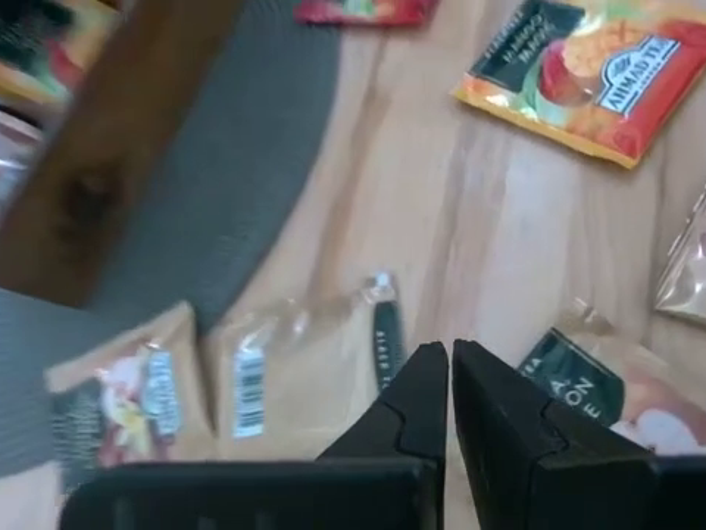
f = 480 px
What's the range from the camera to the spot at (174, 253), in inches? I'd estimate 9.0 in.
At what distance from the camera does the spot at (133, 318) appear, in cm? Looks like 22.6 cm.
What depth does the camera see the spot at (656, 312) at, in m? Depth: 0.127 m.
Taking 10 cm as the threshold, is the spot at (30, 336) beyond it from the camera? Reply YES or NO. YES
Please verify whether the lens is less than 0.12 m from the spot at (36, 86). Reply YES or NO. NO
